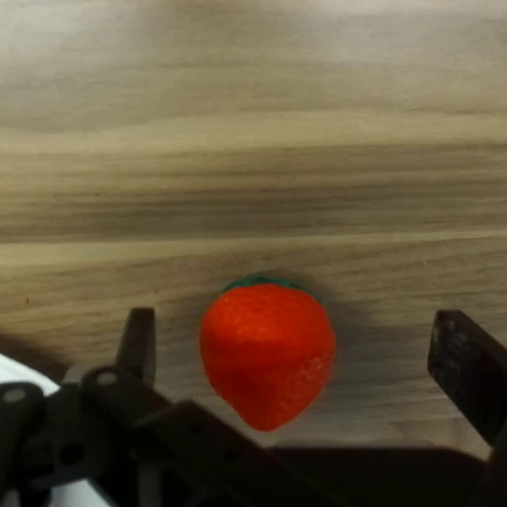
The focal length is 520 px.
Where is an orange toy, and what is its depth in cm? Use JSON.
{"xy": [267, 348], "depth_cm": 15.5}
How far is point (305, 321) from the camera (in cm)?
15.9
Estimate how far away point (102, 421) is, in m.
0.108
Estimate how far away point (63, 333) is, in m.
0.198
